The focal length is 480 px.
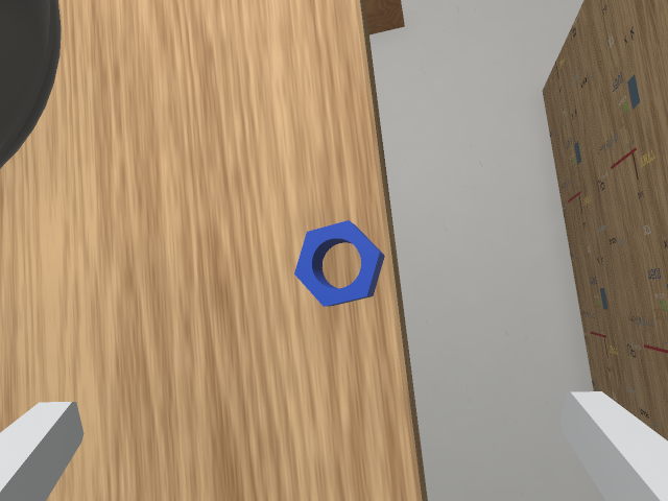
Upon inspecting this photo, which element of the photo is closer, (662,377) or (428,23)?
(662,377)

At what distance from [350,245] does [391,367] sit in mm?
56

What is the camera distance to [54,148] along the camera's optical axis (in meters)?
0.25

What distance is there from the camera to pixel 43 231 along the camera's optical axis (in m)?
0.25

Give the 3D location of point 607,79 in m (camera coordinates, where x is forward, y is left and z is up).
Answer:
(0.694, -0.400, 0.249)

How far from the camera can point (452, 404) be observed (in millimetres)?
1050

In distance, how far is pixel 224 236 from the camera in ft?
0.74

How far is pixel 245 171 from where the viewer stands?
227 mm

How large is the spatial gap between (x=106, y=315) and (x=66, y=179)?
3.02 inches

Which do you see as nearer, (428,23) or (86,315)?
(86,315)

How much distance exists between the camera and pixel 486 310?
3.454ft

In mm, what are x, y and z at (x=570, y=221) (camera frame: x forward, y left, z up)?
(989, -492, 60)

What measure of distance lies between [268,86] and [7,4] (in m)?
0.17

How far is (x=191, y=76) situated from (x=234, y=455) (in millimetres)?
184

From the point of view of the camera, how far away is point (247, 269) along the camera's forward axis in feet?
0.73

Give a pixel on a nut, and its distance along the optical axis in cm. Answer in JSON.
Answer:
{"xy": [317, 253], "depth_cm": 20.2}

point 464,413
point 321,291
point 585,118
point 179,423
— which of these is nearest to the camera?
point 321,291

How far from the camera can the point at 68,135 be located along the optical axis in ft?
0.83
